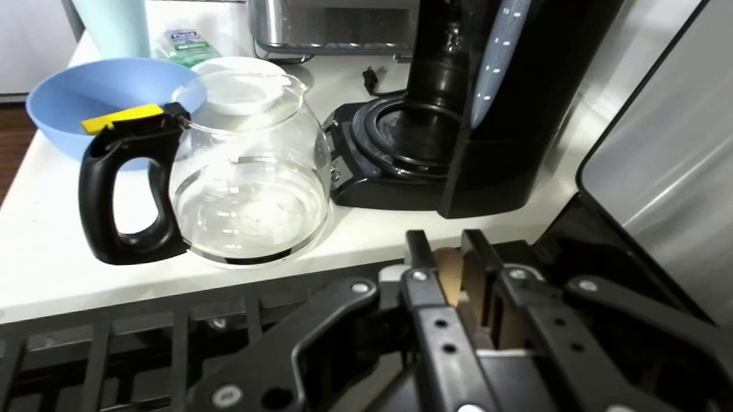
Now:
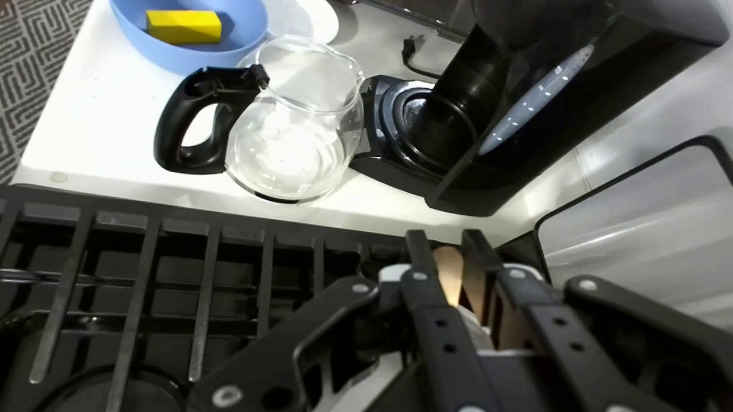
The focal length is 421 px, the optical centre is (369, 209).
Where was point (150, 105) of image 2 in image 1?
hidden
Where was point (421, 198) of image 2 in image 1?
[433, 212]
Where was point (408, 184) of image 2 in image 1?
[412, 201]
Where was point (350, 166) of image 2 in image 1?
[338, 202]
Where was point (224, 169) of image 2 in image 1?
[187, 246]
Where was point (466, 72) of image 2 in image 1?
[430, 68]
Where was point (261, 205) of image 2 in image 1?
[242, 274]
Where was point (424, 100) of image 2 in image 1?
[398, 112]
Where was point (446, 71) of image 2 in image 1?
[411, 74]
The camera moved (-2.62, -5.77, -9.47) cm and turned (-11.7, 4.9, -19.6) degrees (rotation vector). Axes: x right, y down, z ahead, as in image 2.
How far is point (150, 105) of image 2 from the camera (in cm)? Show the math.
Match in image 1: hidden, so can't triangulate
Depth by eye ≈ 46.6 cm
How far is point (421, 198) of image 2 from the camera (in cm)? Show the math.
Match in image 1: (433, 212)
Lens distortion: small
With the camera's turn undone = (433, 212) rotated by (11.7, -4.9, 19.6) degrees = (408, 142)
Parallax in y = 142 − 198 = -56 px
Pixels from centre = 142 − 209 = -67 px
Depth = (focal length × move down − pixels from centre × move ahead) / parallax = (421 × (-5.77) − (-67) × (-9.47)) / (-56) = (-2429.17 − 634.49) / (-56) = -3063.66 / (-56) = 54.7 cm
